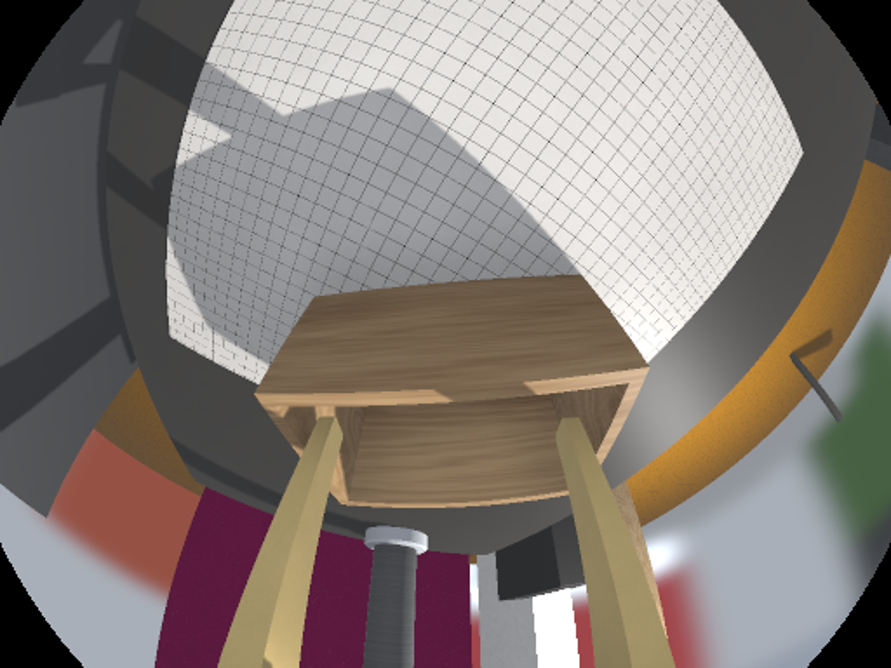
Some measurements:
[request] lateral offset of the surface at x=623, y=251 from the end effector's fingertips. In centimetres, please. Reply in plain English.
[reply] Probably 8.4 centimetres to the right.
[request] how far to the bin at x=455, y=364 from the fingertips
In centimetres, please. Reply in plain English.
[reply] The fingertips are 3.8 centimetres from the bin.
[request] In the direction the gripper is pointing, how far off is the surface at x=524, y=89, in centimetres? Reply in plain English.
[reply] About 4.9 centimetres along the axis.
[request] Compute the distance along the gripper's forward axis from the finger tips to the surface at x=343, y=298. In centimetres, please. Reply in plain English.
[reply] 4.6 centimetres forward.
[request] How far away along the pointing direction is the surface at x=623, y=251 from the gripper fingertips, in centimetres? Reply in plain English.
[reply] About 5.2 centimetres along the axis.
